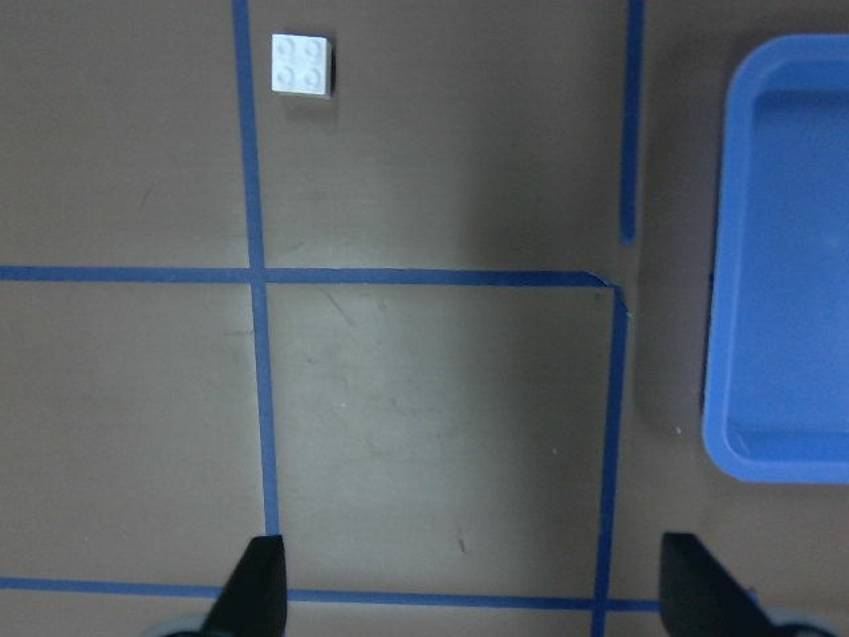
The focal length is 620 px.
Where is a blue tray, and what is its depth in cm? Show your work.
Location: (776, 392)
Opposite edges: (776, 40), (776, 481)
Size in the image = 481 − 40 = 441 px
True size ≈ 26.7 cm
Distance from the camera = focal length × true size / size in the image = 620 × 26.7 / 441 = 37.5 cm
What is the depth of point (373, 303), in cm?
41.6
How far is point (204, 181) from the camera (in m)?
0.403
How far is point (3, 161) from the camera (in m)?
0.404
